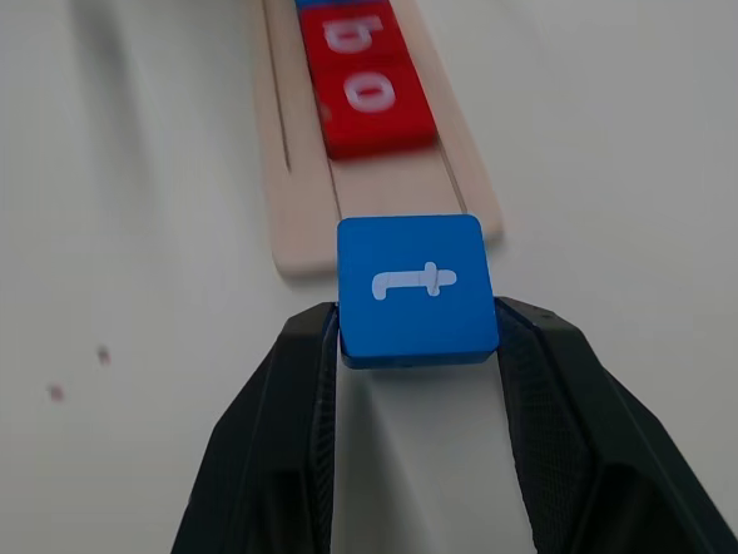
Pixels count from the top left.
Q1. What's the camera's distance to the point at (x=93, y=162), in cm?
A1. Maybe 15.5 cm.

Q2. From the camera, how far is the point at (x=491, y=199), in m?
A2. The depth is 0.144 m.

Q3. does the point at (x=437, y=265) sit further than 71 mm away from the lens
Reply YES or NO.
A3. YES.

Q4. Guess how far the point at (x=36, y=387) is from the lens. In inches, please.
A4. The camera is 4.9 in from the point at (x=36, y=387).

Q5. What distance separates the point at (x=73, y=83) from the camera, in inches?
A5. Around 6.7 in.

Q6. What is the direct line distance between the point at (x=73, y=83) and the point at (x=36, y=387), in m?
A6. Roughly 0.109 m in a straight line.

